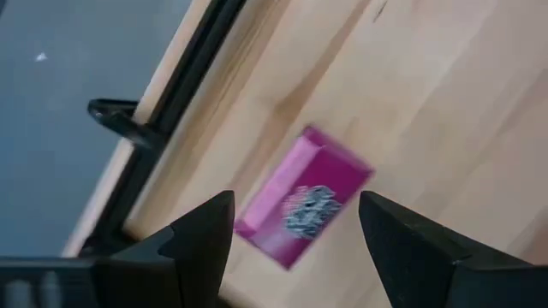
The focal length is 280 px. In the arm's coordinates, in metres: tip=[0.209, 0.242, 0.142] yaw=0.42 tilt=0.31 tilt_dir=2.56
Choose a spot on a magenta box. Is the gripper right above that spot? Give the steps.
Magenta box: at (320, 174)
Spot straight below the gripper: (306, 189)
Error right in the picture ~ 0.007 m
Error up in the picture ~ 0.008 m
Picture right, in the arm's axes = (cos(yaw), sin(yaw)) = (cos(0.42), sin(0.42)) = (0.913, 0.408)
Picture up, in the arm's axes = (-sin(yaw), cos(yaw)) = (-0.408, 0.913)
Move = error right * picture right + error up * picture up = 0.007 * (0.913, 0.408) + 0.008 * (-0.408, 0.913) = (0.003, 0.010) m
Goal = tip + move = (0.209, 0.242) + (0.003, 0.010) = (0.212, 0.252) m
Distance to move = sqrt(0.003**2 + 0.010**2) = 0.010 m
Lined up (within 0.02 m)? 0.010 < 0.02, so yes
